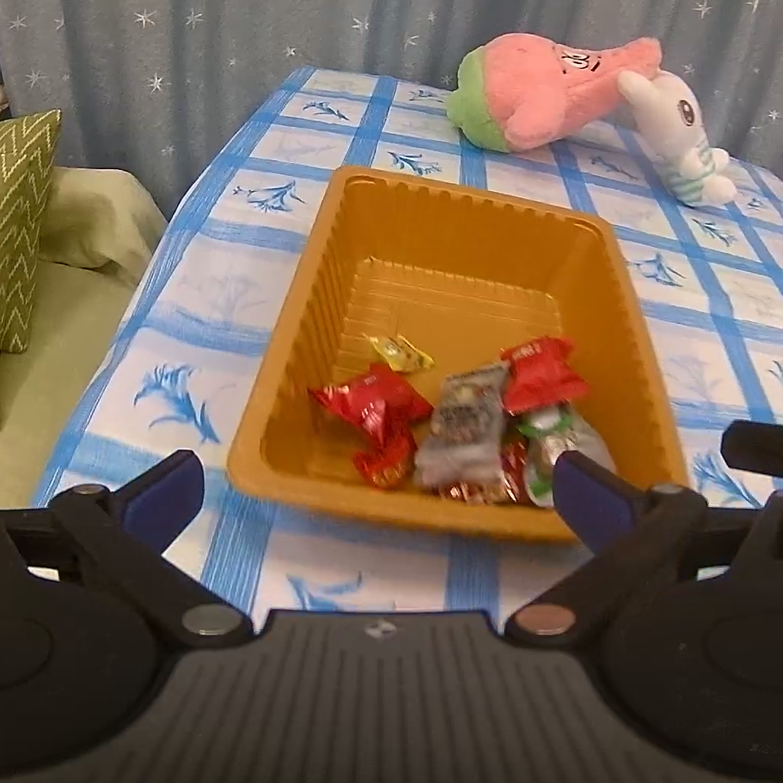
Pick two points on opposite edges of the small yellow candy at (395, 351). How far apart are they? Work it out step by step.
True size: about 3.9 cm
Edge pixels: (374, 336), (422, 371)
Apparent size = sqrt((422 - 374)^2 + (371 - 336)^2) = 59 px
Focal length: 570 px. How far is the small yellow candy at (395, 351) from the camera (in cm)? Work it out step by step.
Distance from the camera = focal length * true size / apparent size = 570 * 3.9 / 59 = 37.7 cm
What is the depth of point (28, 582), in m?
0.059
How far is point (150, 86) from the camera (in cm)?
81.4
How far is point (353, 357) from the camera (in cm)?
36.0
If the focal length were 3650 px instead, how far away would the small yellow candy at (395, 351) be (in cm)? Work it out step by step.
Distance from the camera = focal length * true size / apparent size = 3650 * 3.9 / 59 = 241.3 cm
